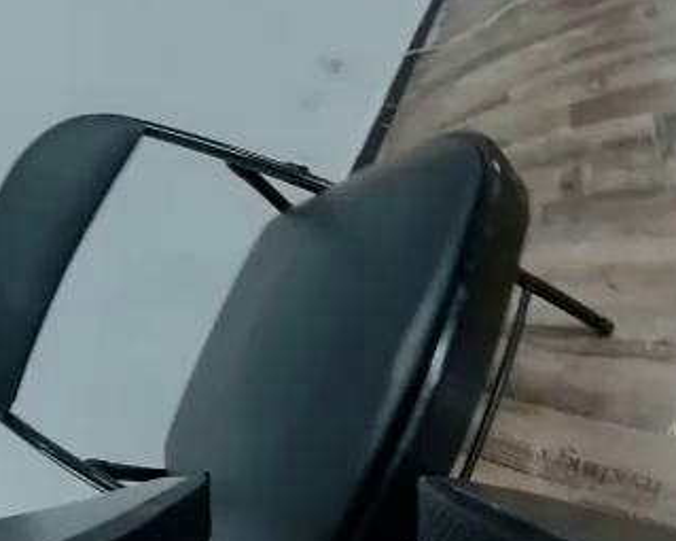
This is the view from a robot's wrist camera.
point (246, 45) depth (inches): 37.1
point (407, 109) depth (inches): 47.3
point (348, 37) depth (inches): 46.1
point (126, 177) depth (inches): 29.1
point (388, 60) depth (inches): 50.3
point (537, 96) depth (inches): 29.1
